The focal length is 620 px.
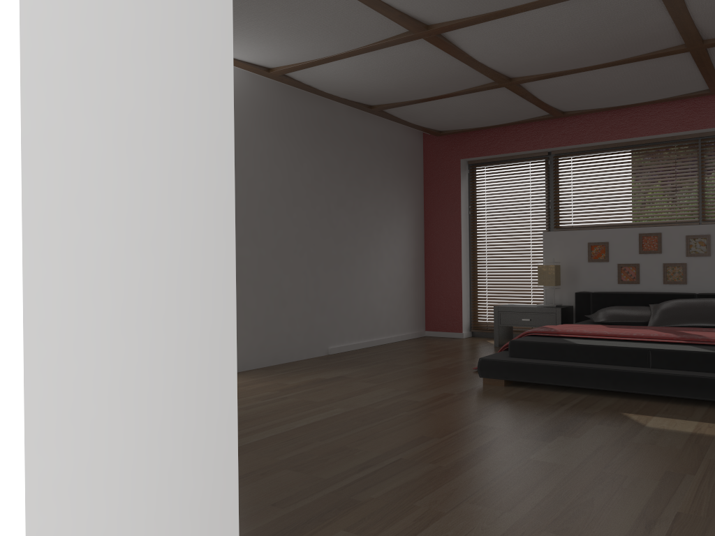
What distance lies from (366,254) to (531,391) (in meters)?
2.82

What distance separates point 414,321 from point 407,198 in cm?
145

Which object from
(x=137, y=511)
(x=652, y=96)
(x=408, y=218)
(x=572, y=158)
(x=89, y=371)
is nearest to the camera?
(x=89, y=371)

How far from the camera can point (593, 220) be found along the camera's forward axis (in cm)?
658

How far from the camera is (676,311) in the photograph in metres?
5.14

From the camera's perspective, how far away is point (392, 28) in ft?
13.1

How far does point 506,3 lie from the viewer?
11.8 feet

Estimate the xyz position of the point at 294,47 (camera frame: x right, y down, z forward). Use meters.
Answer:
(-0.43, -1.49, 4.17)

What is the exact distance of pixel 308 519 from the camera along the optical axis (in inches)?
81.1

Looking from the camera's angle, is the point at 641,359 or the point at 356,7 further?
the point at 641,359

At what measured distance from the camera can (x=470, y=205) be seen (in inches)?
290

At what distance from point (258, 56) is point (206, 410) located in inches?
166

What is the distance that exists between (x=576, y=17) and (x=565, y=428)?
243 cm

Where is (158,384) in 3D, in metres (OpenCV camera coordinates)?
(-0.17, 0.10, 0.52)

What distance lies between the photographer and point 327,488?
2.34 m

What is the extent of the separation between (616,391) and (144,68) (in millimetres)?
4169

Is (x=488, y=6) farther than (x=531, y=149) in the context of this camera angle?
No

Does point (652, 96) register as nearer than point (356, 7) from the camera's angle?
No

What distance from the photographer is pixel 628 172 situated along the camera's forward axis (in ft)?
20.8

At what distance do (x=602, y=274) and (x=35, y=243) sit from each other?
252 inches

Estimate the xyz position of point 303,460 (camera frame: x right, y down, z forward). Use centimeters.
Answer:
(-24, 84, 270)

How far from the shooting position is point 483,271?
288 inches

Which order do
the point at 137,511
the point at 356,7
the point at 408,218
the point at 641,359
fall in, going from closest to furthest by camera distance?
the point at 137,511, the point at 356,7, the point at 641,359, the point at 408,218
